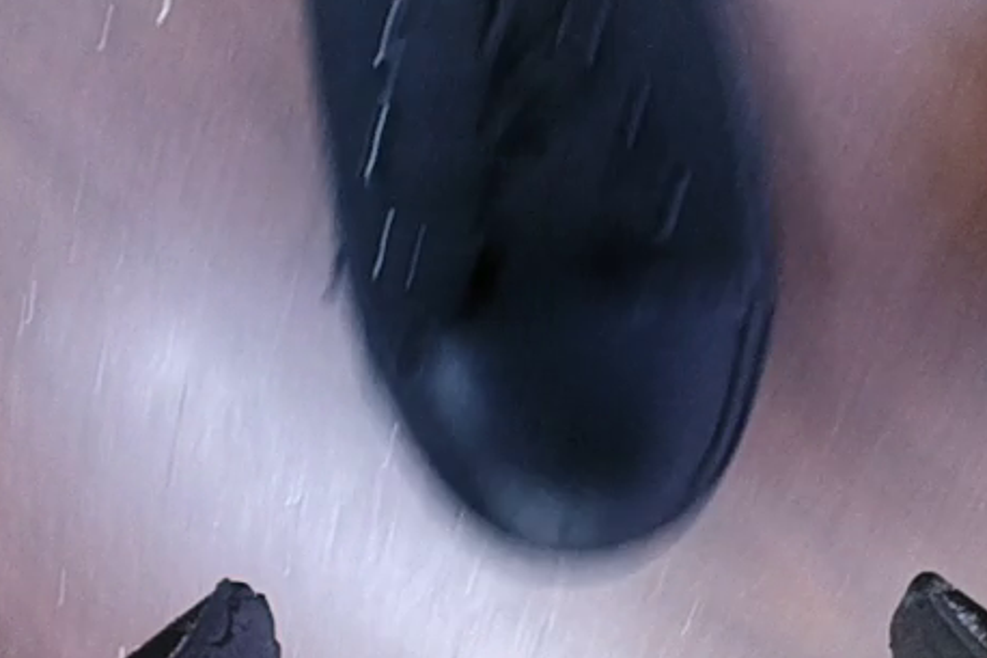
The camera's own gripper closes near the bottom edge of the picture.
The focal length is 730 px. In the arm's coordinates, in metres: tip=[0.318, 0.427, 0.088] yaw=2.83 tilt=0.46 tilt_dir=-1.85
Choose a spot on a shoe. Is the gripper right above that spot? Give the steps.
Shoe: pixel (550, 193)
Spot straight below the gripper: (583, 529)
Gap right in the image ≈ -0.006 m
Gap up in the image ≈ 0.066 m
Image right, in the arm's axes = (cos(yaw), sin(yaw)) = (cos(2.83), sin(2.83)) = (-0.952, 0.307)
Image up, in the arm's axes = (-sin(yaw), cos(yaw)) = (-0.307, -0.952)
Move = gap right × image right + gap up × image up = -0.006 × (-0.952, 0.307) + 0.066 × (-0.307, -0.952) = (-0.015, -0.065) m
Target = tip + move = (0.318, 0.427) + (-0.015, -0.065) = (0.303, 0.362) m
Distance to move = √((-0.015)² + (-0.065)²) = 0.067 m
Lined up (within 0.02 m)? 0.067 ≥ 0.02, so no
